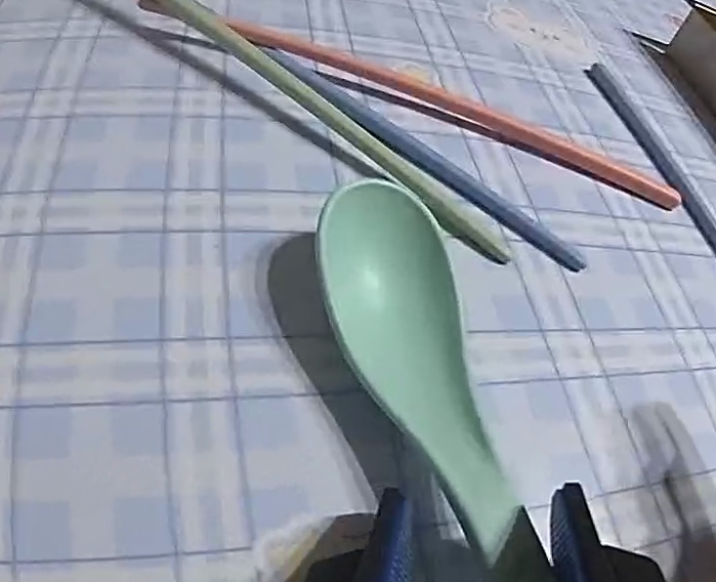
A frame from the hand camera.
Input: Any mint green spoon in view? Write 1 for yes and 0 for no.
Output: 1
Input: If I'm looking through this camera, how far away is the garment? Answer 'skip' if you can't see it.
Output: skip
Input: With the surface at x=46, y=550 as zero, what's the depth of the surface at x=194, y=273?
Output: ~50 millimeters
